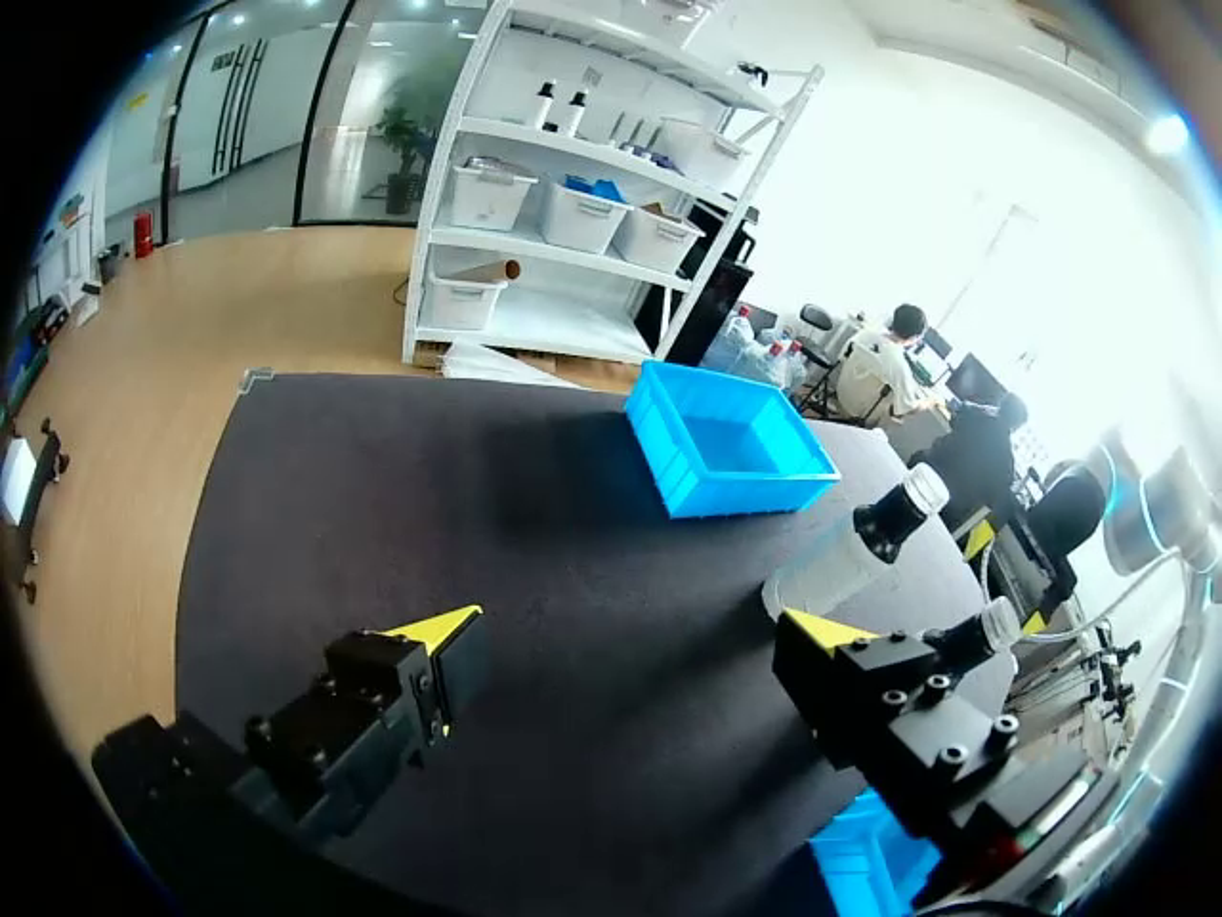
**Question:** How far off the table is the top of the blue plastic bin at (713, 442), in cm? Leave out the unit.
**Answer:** 7.1

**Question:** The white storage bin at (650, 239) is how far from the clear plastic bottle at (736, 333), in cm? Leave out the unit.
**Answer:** 80.3

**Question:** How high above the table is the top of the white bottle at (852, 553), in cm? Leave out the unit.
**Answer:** 19.0

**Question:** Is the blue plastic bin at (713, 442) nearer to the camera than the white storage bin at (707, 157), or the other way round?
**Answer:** blue plastic bin

